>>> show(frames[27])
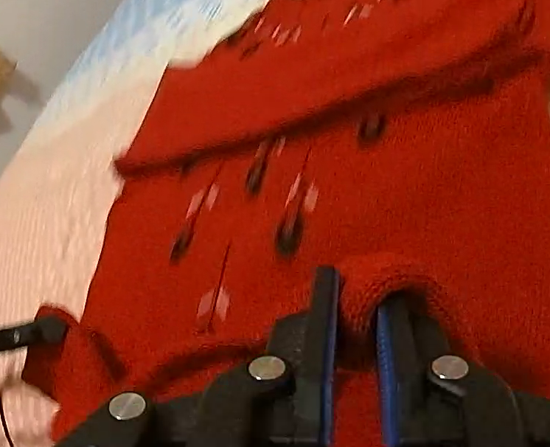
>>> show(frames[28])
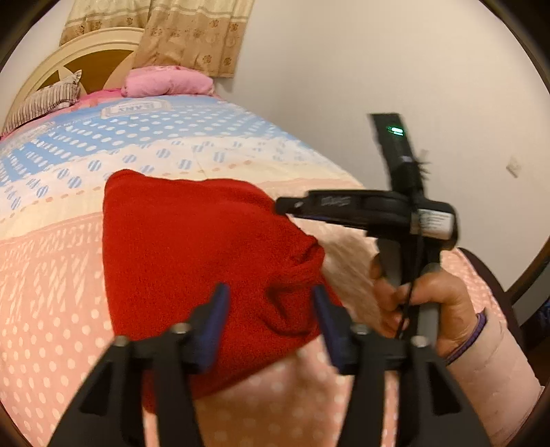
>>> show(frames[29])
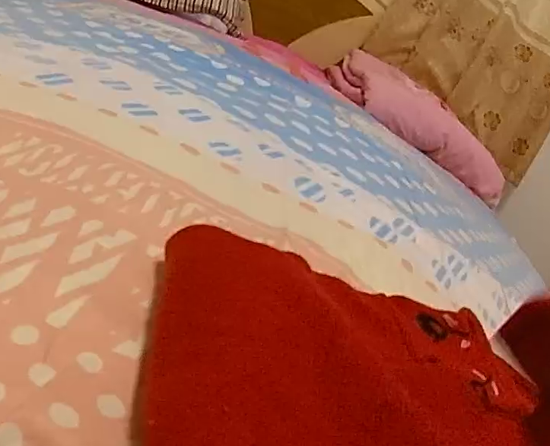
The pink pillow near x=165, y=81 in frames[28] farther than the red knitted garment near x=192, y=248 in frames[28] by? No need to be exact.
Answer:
0.66 meters.
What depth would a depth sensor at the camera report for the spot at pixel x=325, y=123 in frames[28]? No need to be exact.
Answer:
1.41 meters.
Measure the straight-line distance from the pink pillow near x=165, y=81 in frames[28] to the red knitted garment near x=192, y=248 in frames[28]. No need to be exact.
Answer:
1.20 meters.
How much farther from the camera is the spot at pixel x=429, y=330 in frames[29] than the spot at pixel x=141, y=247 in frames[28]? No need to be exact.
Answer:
0.13 meters.
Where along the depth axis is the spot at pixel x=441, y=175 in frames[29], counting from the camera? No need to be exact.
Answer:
1.14 meters.
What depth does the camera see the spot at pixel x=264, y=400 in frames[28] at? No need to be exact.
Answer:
0.13 meters.
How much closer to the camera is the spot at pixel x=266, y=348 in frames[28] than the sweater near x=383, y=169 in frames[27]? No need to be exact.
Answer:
0.10 meters.
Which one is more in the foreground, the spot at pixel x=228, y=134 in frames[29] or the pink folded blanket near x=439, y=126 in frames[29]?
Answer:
The spot at pixel x=228, y=134 in frames[29].
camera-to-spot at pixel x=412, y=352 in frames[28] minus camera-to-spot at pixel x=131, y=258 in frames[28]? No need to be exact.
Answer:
-0.10 meters.
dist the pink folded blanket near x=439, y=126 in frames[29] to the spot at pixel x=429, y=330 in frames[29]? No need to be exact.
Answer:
1.14 meters.
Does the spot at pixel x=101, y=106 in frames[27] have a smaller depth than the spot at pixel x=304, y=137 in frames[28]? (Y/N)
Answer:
Y.
